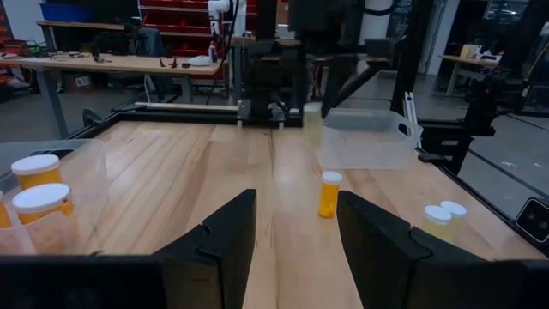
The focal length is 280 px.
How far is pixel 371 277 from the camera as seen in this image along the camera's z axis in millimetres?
78

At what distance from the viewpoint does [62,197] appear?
0.282 m

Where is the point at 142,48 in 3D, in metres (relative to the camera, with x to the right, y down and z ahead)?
(-1.176, -0.952, 2.420)

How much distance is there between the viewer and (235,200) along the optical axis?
0.095 meters

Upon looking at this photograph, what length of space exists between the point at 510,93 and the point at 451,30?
4.192m

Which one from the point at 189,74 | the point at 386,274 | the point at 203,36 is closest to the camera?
the point at 386,274

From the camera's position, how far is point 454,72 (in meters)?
3.993

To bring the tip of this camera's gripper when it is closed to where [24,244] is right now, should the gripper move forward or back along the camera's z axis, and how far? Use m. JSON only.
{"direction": "forward", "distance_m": 0.130}

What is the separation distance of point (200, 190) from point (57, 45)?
3.531 m

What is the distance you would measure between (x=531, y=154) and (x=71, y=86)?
5016mm

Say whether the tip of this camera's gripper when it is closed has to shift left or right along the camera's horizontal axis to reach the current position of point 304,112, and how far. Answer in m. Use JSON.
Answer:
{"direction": "right", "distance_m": 0.027}

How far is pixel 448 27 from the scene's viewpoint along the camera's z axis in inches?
155.21

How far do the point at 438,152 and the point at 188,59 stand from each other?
1842mm

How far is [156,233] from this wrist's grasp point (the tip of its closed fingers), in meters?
0.282

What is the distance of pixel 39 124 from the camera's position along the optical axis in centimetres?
254.1

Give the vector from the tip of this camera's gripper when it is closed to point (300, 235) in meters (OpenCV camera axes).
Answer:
(0.020, 0.081, 0.245)

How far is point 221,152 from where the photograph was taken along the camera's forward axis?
0.559 metres

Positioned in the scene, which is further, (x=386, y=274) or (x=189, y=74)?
(x=189, y=74)

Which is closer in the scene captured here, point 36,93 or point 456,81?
point 36,93

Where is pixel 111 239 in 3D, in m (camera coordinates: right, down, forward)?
(-0.191, 0.095, 0.318)

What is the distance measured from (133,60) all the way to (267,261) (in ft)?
7.075

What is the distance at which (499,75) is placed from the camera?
0.626 metres

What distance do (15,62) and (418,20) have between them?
2.240 meters

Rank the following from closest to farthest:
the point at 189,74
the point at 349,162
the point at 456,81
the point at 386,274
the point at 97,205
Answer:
the point at 386,274 < the point at 97,205 < the point at 349,162 < the point at 189,74 < the point at 456,81

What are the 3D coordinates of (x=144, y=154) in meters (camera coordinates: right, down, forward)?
(-0.251, -0.006, 0.525)

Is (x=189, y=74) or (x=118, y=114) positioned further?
(x=189, y=74)

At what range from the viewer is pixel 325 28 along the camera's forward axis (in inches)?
12.31
